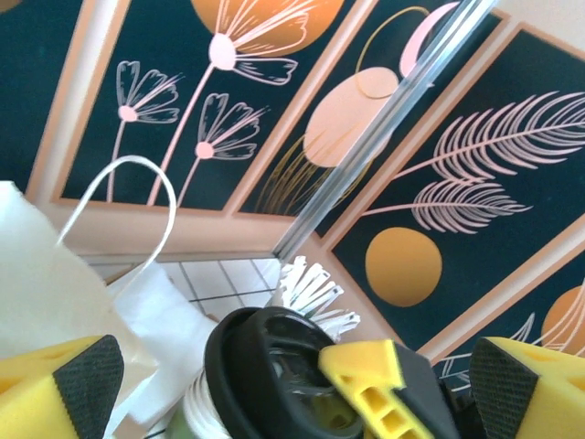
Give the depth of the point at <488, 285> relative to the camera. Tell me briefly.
Maybe 695 mm.
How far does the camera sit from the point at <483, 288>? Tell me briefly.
It's roughly 701 mm from the lens.
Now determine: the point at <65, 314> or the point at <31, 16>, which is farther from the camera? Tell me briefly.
The point at <31, 16>, it's more distant.
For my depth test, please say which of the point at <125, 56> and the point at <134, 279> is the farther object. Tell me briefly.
The point at <134, 279> is further away.
